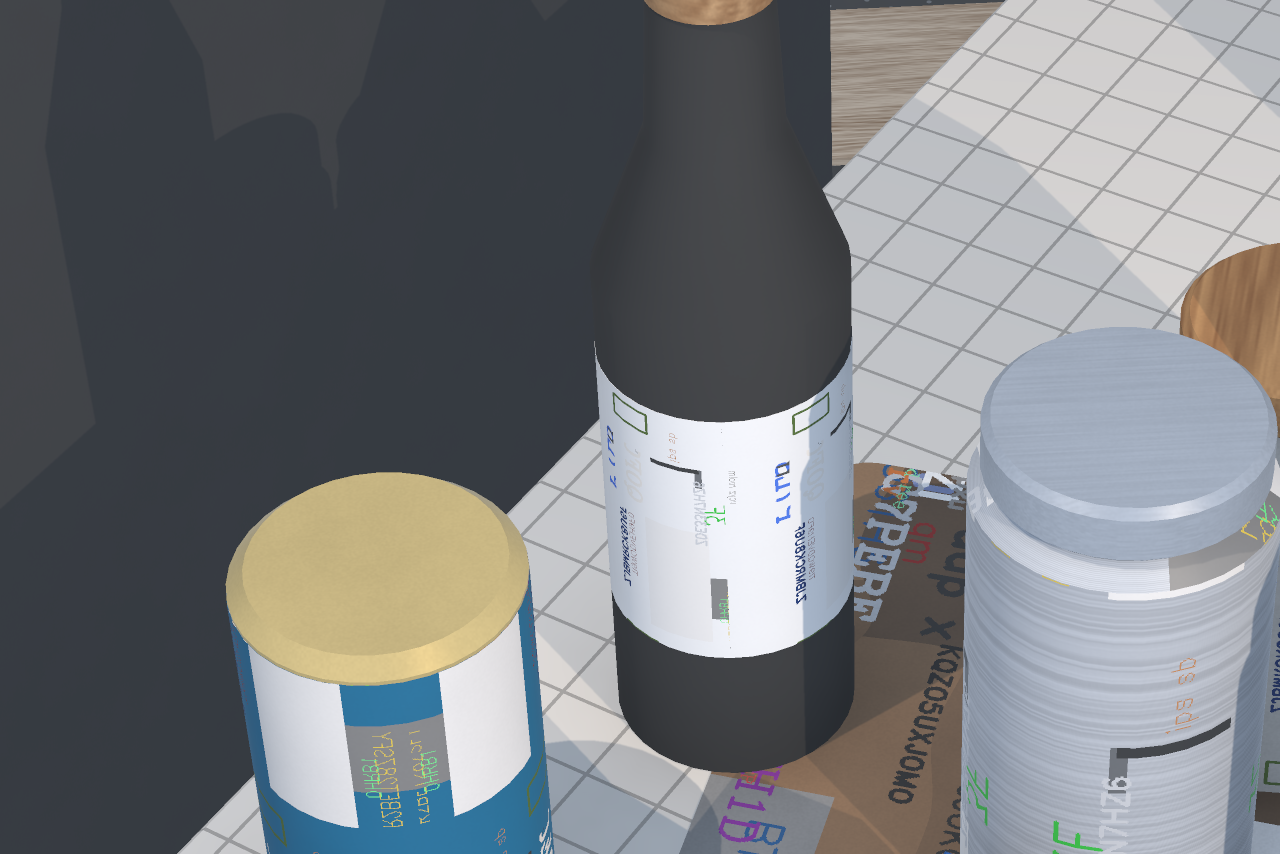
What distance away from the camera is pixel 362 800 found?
0.807 meters

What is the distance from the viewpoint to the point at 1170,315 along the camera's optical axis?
3.435ft

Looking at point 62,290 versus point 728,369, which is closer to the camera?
point 728,369

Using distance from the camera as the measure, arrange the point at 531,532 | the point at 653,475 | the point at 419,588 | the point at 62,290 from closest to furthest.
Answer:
the point at 419,588 < the point at 653,475 < the point at 531,532 < the point at 62,290

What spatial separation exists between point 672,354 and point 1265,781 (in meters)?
0.187

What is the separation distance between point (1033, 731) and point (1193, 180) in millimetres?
319

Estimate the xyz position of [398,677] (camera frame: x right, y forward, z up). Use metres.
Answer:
(-0.051, 0.783, -0.053)

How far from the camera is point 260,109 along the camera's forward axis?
125.0cm

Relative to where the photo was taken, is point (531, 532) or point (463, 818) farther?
point (531, 532)

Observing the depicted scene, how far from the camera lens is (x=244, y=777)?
1.392 metres

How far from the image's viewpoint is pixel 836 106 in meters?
2.454

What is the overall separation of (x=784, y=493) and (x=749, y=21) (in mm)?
123

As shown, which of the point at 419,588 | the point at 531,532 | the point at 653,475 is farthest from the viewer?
the point at 531,532

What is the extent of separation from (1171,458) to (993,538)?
0.138 feet

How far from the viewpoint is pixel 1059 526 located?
77.7 centimetres

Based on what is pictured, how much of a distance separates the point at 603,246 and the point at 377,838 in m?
0.143

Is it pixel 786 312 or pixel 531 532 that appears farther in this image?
pixel 531 532

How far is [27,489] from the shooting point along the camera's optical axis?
1209 millimetres

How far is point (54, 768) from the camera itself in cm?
127.9

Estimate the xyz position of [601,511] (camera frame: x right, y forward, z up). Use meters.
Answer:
(-0.010, 0.996, -0.023)

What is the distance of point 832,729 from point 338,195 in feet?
1.450

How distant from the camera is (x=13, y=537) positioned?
1211 millimetres

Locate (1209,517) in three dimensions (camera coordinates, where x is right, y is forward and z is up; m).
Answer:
(0.118, 0.774, -0.019)
